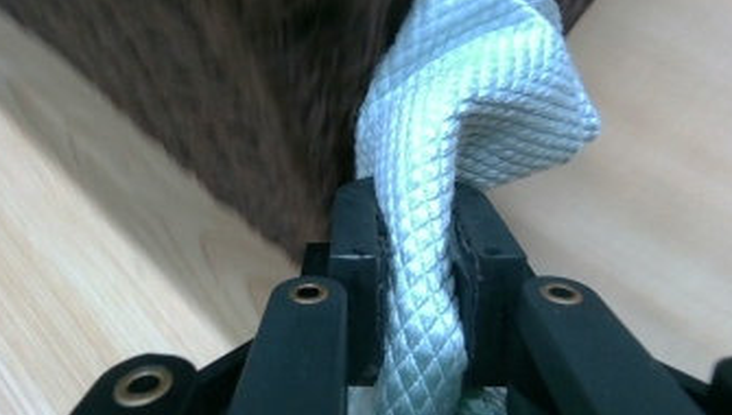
Operator: What depth would a depth sensor at the camera report for the pale cloth at (470,90)?
Robot: 87 mm
Operator: does the spot at pixel (333,335) sit closer to the lens than the spot at pixel (33,79) does
True or false?
Robot: true
Operator: distance from the spot at pixel (398,33) to the spot at pixel (33,79)?
Robot: 237 mm
